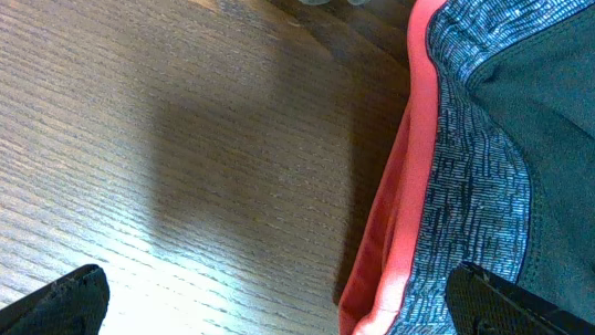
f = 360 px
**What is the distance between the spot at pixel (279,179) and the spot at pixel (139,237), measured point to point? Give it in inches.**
2.8

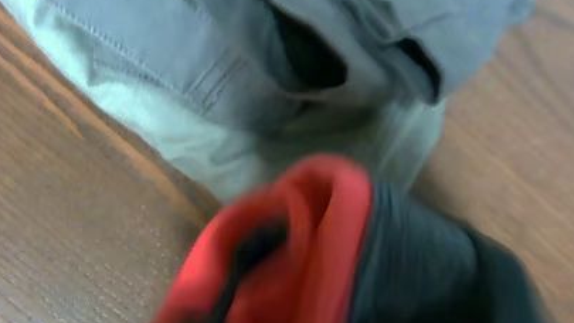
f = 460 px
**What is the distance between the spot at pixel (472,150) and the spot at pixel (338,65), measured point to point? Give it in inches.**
6.5

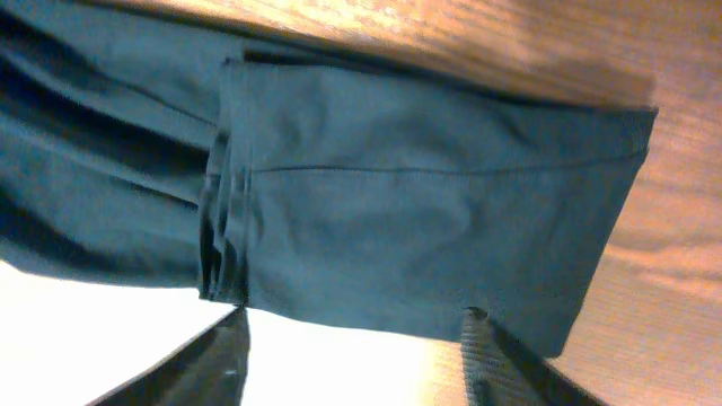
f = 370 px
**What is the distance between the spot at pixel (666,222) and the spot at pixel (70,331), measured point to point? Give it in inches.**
15.6

